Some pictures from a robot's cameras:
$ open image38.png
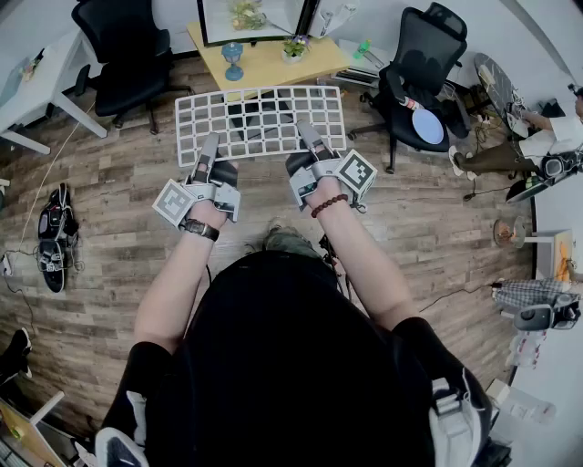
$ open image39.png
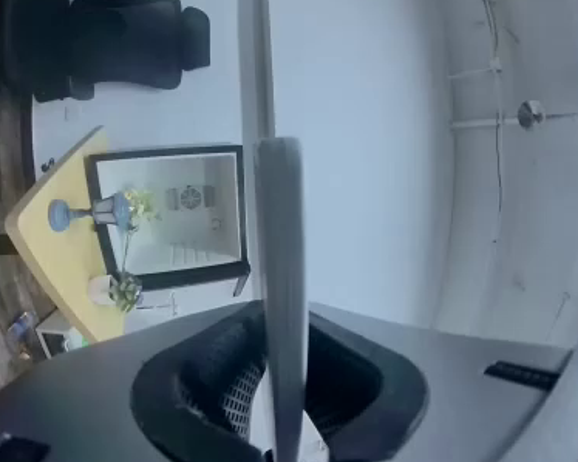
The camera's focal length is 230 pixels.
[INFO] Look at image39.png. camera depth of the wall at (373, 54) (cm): 116.4
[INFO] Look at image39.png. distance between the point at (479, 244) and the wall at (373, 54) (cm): 165.9
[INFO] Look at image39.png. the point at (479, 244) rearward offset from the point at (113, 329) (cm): 99.5
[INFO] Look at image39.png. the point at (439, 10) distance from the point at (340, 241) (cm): 211.3
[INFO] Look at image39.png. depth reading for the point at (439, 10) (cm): 121.7
